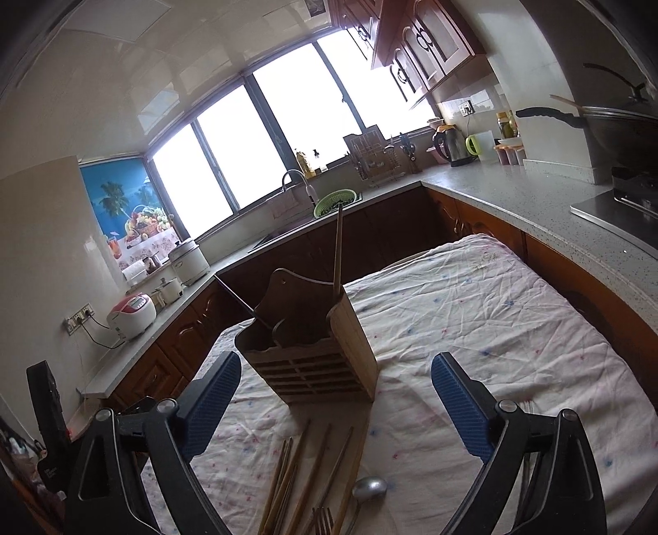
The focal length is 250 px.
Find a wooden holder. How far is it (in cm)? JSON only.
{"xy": [316, 353], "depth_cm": 27.3}
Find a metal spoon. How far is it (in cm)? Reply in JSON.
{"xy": [371, 487], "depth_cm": 18.9}
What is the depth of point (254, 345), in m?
0.33
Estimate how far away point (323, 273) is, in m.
1.54
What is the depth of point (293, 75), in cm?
160.4
